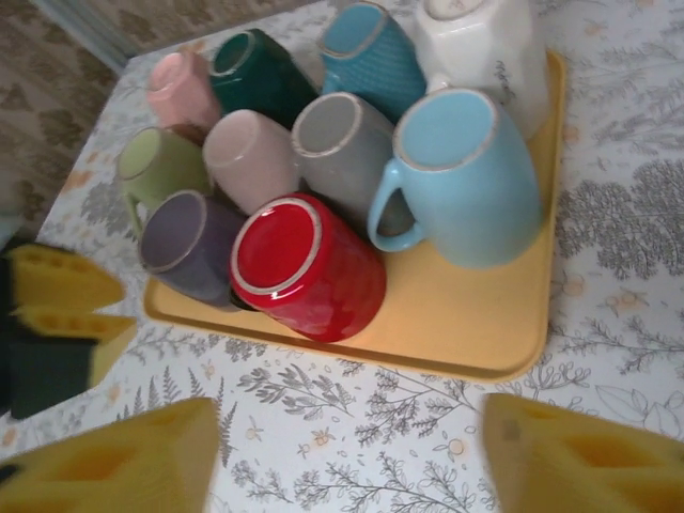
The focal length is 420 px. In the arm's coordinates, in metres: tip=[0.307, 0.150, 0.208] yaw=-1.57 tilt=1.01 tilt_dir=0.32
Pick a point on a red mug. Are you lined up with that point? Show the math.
Red mug: at (302, 267)
Where the gripper would land, going straight down: (495, 453)
Gap right in the image: about -0.080 m
Gap up in the image: about 0.102 m
Image right, in the arm's axes = (cos(yaw), sin(yaw)) = (cos(-1.57), sin(-1.57)) = (0.001, -1.000)
Image up, in the arm's axes = (-sin(yaw), cos(yaw)) = (1.000, 0.001)
Move = gap right * image right + gap up * image up = -0.080 * (0.001, -1.000) + 0.102 * (1.000, 0.001) = (0.102, 0.080) m
Goal = tip + move = (0.307, 0.150) + (0.102, 0.080) = (0.409, 0.230) m
Length of the move = sqrt(0.102^2 + 0.080^2) = 0.130 m
Lined up (within 0.02 m)? 0.130 >= 0.02, so no
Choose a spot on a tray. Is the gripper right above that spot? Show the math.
Tray: at (452, 321)
Where the gripper would land, going straight down: (495, 453)
Gap right in the image: about -0.013 m
Gap up in the image: about 0.083 m
Image right, in the arm's axes = (cos(yaw), sin(yaw)) = (cos(-1.57), sin(-1.57)) = (0.001, -1.000)
Image up, in the arm's axes = (-sin(yaw), cos(yaw)) = (1.000, 0.001)
Move = gap right * image right + gap up * image up = -0.013 * (0.001, -1.000) + 0.083 * (1.000, 0.001) = (0.083, 0.013) m
Goal = tip + move = (0.307, 0.150) + (0.083, 0.013) = (0.390, 0.163) m
Length of the move = sqrt(0.083^2 + 0.013^2) = 0.084 m
Lined up (within 0.02 m)? 0.084 >= 0.02, so no
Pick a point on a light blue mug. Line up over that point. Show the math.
Light blue mug: at (462, 168)
Where the gripper would land, going straight down: (495, 453)
Gap right in the image: about 0.023 m, after correcting for the viewing angle (in raw pixels, the point is left of the landing spot)
Gap up in the image: about 0.133 m
Image right, in the arm's axes = (cos(yaw), sin(yaw)) = (cos(-1.57), sin(-1.57)) = (0.001, -1.000)
Image up, in the arm's axes = (-sin(yaw), cos(yaw)) = (1.000, 0.001)
Move = gap right * image right + gap up * image up = 0.023 * (0.001, -1.000) + 0.133 * (1.000, 0.001) = (0.133, -0.023) m
Goal = tip + move = (0.307, 0.150) + (0.133, -0.023) = (0.440, 0.127) m
Length of the move = sqrt(0.133^2 + (-0.023)^2) = 0.135 m
Lined up to begin with (within 0.02 m)? 0.135 >= 0.02, so no
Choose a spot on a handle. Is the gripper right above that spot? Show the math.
Handle: at (390, 182)
Where the gripper would land, going straight down: (495, 453)
Gap right in the image: about -0.023 m
Gap up in the image: about 0.151 m
Image right, in the arm's axes = (cos(yaw), sin(yaw)) = (cos(-1.57), sin(-1.57)) = (0.001, -1.000)
Image up, in the arm's axes = (-sin(yaw), cos(yaw)) = (1.000, 0.001)
Move = gap right * image right + gap up * image up = -0.023 * (0.001, -1.000) + 0.151 * (1.000, 0.001) = (0.151, 0.023) m
Goal = tip + move = (0.307, 0.150) + (0.151, 0.023) = (0.458, 0.173) m
Length of the move = sqrt(0.151^2 + 0.023^2) = 0.153 m
Lined up (within 0.02 m)? 0.153 >= 0.02, so no
